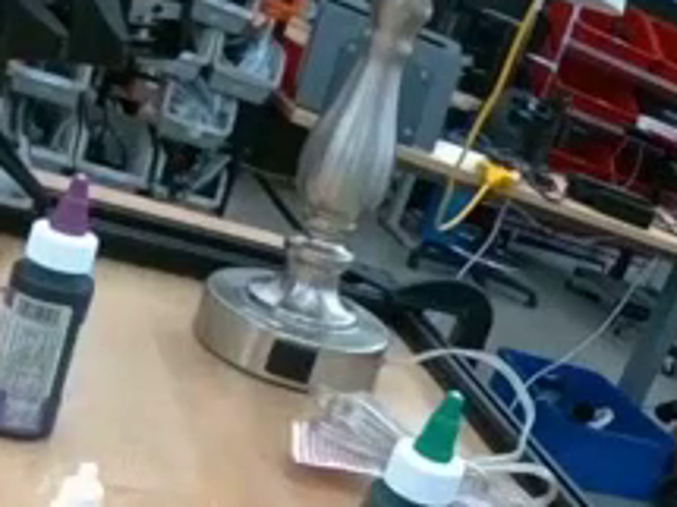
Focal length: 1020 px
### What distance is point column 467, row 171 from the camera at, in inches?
That's 94.0 in.

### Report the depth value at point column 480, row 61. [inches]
Looks like 123.1 in.

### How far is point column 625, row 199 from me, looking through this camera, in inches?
Point column 625, row 199 sits about 114.1 in away.

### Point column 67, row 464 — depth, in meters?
Point column 67, row 464 sits about 0.467 m away.

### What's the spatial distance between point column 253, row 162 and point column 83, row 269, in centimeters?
Estimated: 211.0 cm.

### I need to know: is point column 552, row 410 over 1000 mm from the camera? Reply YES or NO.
YES

